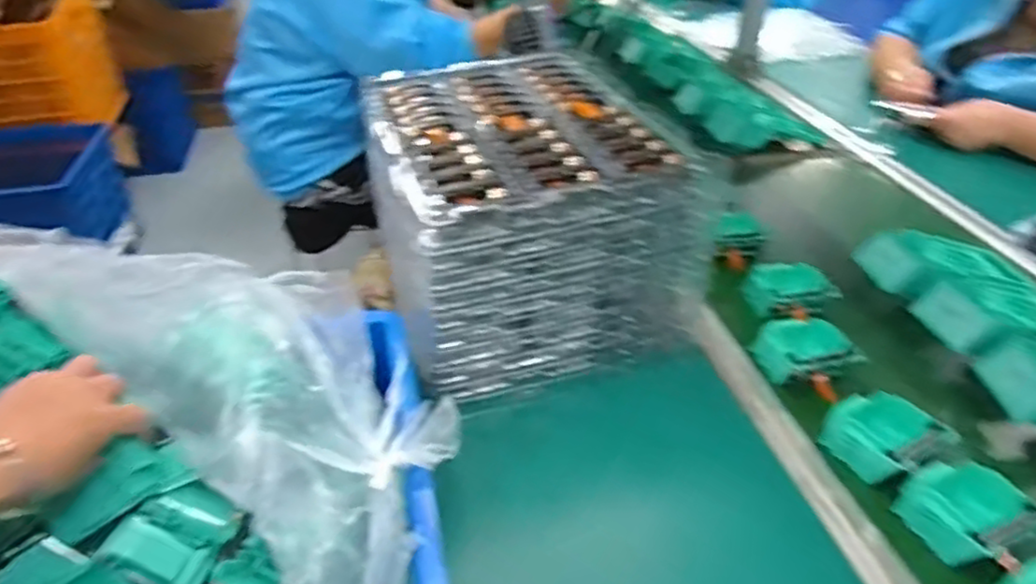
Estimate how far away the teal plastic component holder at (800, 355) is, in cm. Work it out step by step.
Opposite edges: (752, 357), (851, 341)
True size ≈ 10.0 cm
Size in pixels = √((851 - 752)² + (357 - 341)²) = 100 px
Focal length ≈ 700 px
Depth = focal length · true size / size in pixels = 700 · 10.0 / 100 = 70.0 cm
